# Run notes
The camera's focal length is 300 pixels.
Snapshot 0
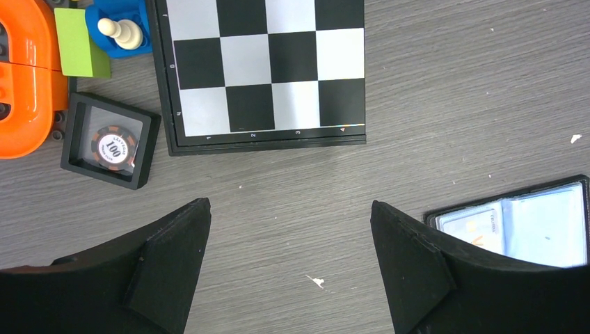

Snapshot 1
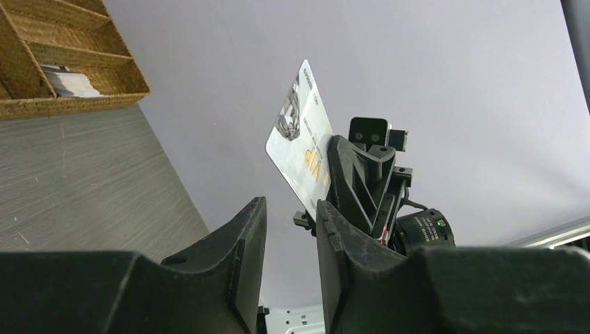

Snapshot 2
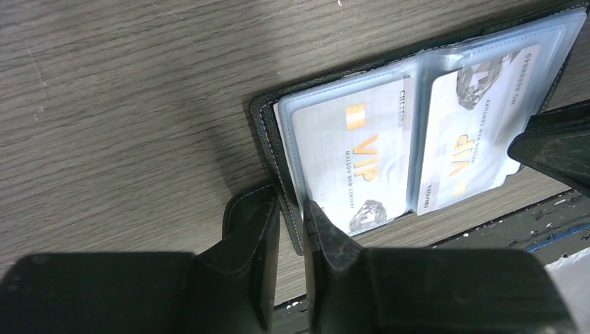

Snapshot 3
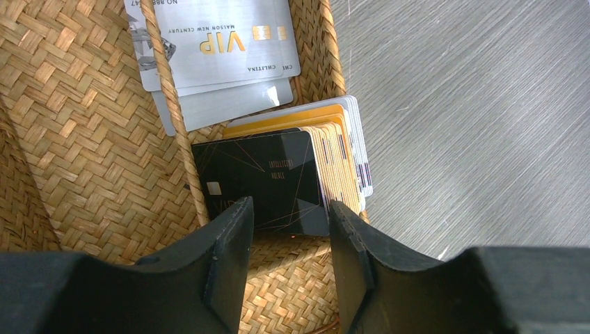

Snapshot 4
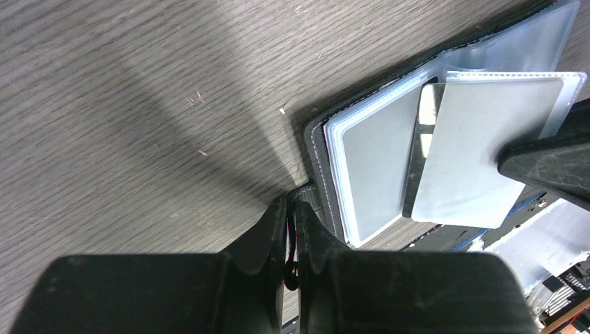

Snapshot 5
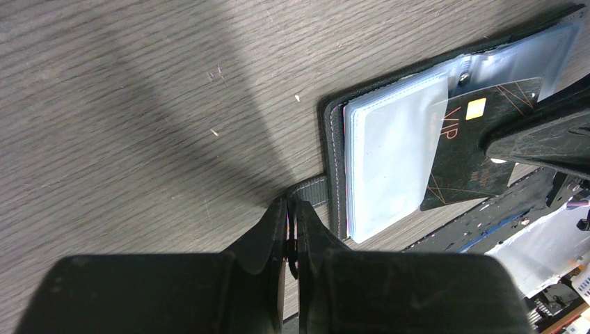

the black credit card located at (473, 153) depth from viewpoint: 17.0 cm.
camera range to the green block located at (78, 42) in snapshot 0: 23.6 cm.
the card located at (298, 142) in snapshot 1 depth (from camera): 14.7 cm.
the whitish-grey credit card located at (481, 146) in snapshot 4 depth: 14.7 cm.
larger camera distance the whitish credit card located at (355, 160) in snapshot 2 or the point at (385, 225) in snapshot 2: The point at (385, 225) in snapshot 2.
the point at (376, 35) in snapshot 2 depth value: 11.8 cm.
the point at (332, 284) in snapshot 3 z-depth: 24.2 cm.
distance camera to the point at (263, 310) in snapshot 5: 6.3 cm.
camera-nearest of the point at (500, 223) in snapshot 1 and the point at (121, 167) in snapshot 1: The point at (121, 167) in snapshot 1.
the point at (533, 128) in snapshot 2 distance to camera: 16.0 cm.
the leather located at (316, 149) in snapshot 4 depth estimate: 13.2 cm.
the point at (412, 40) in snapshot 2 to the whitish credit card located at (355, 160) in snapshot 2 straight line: 5.6 cm.
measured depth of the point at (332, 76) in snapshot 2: 12.2 cm.
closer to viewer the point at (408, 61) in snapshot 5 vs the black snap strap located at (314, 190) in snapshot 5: The point at (408, 61) in snapshot 5.
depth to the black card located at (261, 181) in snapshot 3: 16.3 cm.
